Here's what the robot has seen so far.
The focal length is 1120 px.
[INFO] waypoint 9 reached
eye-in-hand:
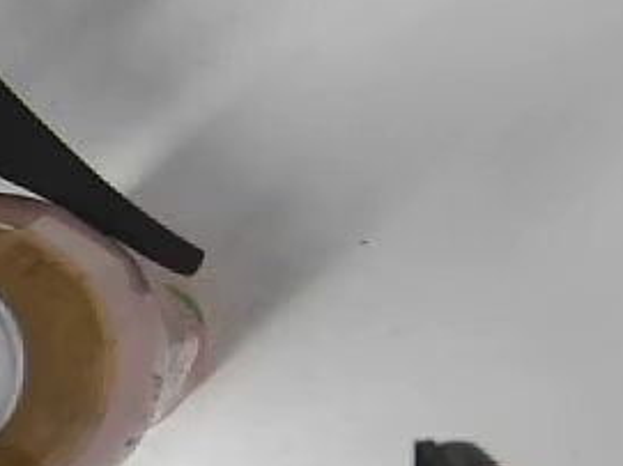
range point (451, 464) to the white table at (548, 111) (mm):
276
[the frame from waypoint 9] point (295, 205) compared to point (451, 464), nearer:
point (451, 464)
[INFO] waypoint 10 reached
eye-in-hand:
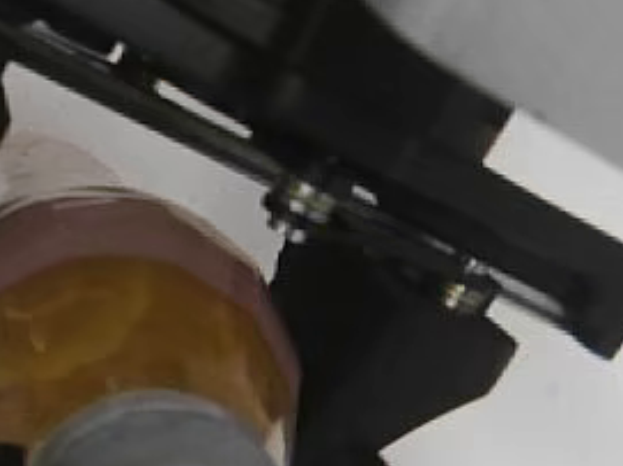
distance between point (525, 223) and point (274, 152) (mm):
49
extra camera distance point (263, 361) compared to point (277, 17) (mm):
21
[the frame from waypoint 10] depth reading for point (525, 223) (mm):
182
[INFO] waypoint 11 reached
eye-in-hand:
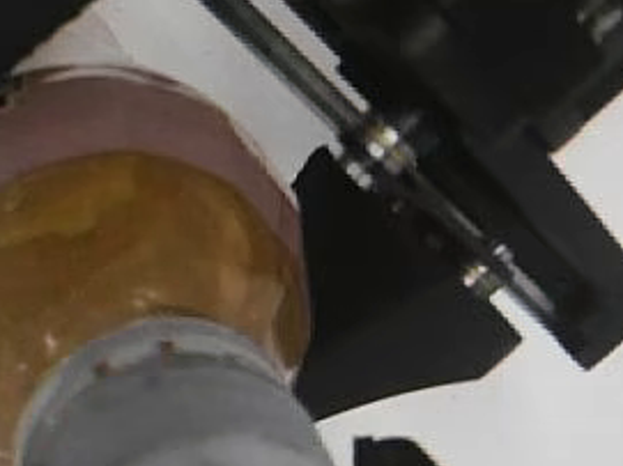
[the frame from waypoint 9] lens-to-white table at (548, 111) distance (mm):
374
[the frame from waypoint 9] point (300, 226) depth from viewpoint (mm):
375
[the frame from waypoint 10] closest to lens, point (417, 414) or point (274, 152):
point (274, 152)
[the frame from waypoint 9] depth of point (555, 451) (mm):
370
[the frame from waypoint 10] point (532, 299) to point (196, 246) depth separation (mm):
40
